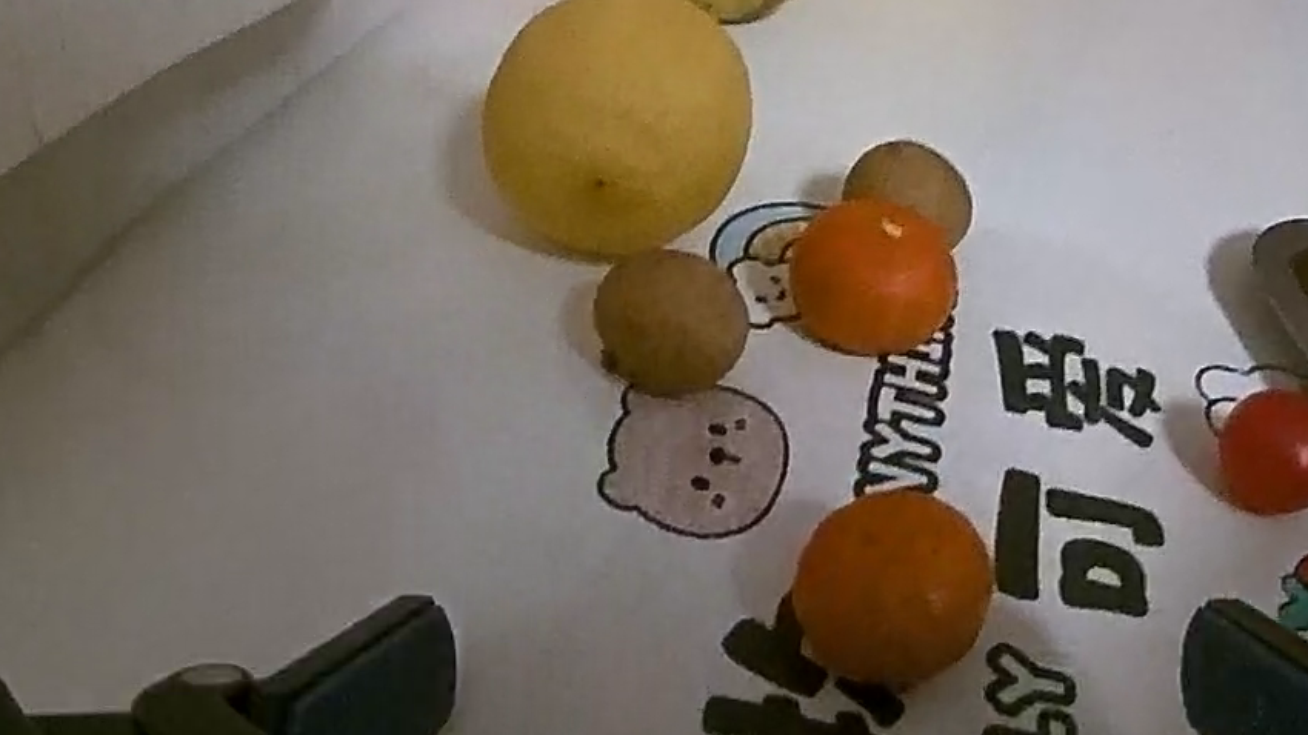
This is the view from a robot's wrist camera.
<question>Which is the more distant of the big yellow fruit at pixel (616, 108) and the small orange at pixel (897, 572)?</question>
<answer>The big yellow fruit is the farther one.</answer>
<question>is the small orange at pixel (897, 572) over 10 millimetres wide
(Y/N)</question>
<answer>Y</answer>
<question>In the real world, how wide is the big yellow fruit at pixel (616, 108) (mm)? No need to be exact.</question>
<answer>Close to 56 millimetres.</answer>
<question>Please estimate how far the small orange at pixel (897, 572) lies from the big yellow fruit at pixel (616, 108). (in mm) No need to be exact.</question>
<answer>105 millimetres</answer>
